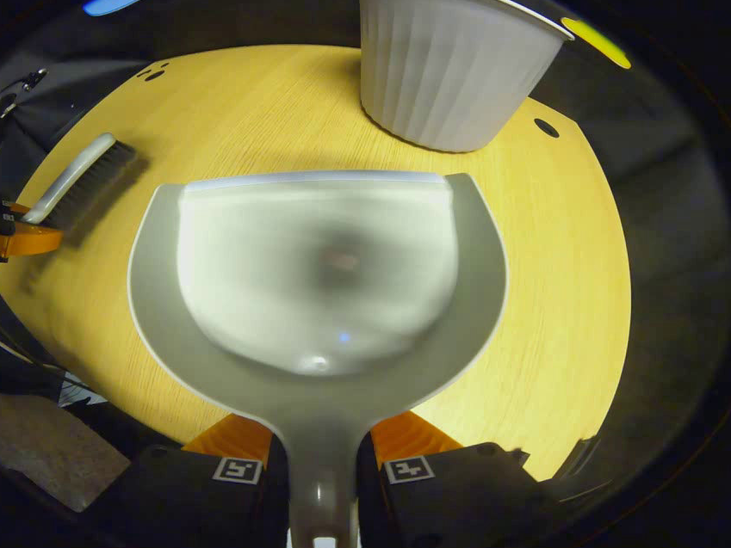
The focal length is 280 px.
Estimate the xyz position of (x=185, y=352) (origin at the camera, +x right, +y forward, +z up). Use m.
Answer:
(-0.089, 0.113, -0.046)

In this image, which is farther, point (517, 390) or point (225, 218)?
point (517, 390)

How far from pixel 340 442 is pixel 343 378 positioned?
0.052 m

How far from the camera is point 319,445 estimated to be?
0.285 feet

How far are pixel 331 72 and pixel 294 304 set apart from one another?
40.5cm

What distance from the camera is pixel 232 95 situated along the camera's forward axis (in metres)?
0.286

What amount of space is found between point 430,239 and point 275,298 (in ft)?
0.345

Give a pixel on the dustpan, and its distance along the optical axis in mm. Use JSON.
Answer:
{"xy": [319, 274], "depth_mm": 164}

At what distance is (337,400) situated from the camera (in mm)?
118

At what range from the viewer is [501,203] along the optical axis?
0.892 feet

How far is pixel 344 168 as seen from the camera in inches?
10.46

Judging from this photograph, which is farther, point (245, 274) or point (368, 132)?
point (368, 132)

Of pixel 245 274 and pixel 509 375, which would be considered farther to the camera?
pixel 509 375

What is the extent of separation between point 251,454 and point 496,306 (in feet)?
0.418

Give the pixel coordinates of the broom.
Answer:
(70,183)

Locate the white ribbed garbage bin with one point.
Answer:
(448, 58)

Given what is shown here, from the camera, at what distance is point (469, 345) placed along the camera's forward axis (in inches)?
4.75

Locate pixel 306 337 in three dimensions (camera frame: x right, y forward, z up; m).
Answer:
(-0.033, 0.152, -0.042)

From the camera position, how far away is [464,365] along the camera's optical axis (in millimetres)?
110

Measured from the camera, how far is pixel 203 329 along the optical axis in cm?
14.2
